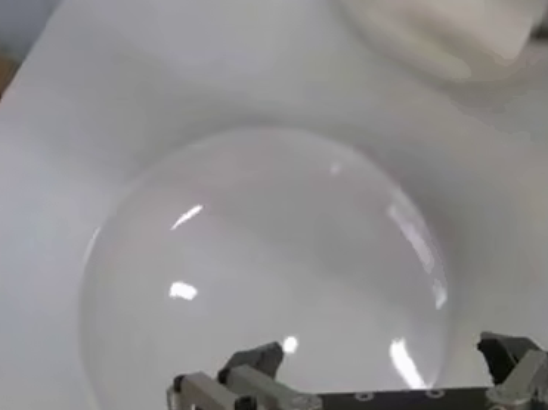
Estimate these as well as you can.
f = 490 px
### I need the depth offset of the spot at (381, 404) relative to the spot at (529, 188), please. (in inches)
-12.1 in

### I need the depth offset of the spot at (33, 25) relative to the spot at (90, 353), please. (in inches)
19.8 in

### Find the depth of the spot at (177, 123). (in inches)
17.5 in

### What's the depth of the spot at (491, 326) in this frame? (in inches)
17.8 in

